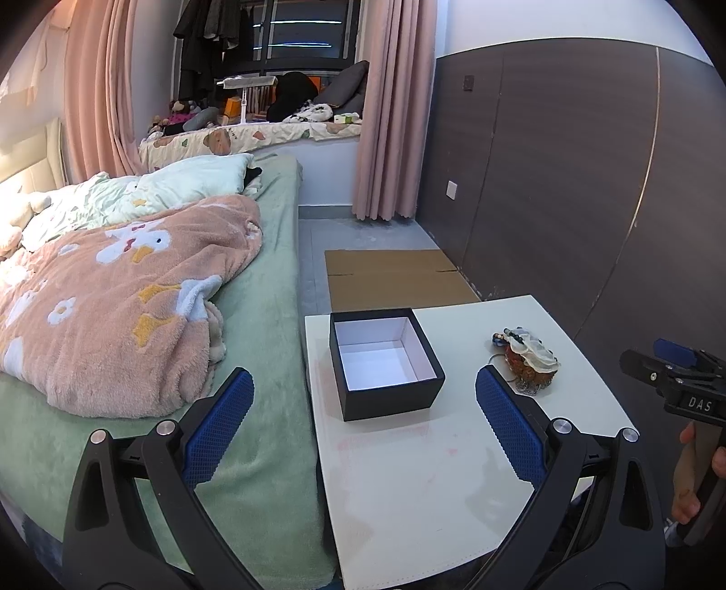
(1) Find the depth of the point at (409, 274). Measure in m. Reply in plain English.
Solution: About 1.39 meters from the camera.
(2) depth check: the point at (345, 56) beyond the point at (378, 93)? Write 1 for yes and 0 for no.
Solution: 1
(3) What's the distance to the point at (505, 418) from the camera position, in m? Reply in plain English.
Solution: About 0.08 meters.
(4) Where along the depth axis is the point at (461, 264), counting from the camera, in m? Reply in plain English.
Solution: 1.41 meters from the camera.
(5) Need depth of the point at (422, 480) from the camera. Measure in m. Reply in plain English.
Solution: 0.23 meters or so.
(6) What's the distance from my viewpoint to the point at (153, 147), in m? Reply in plain English.
Solution: 1.27 meters.
(7) Determine the distance from the point at (422, 480) to the point at (409, 274). Measure in m. Reply in plain English.
Solution: Just about 1.20 meters.
(8) how far is the point at (153, 147) from the point at (505, 418) in real life
Measure in m. Reply in plain English.
Solution: ~2.12 meters
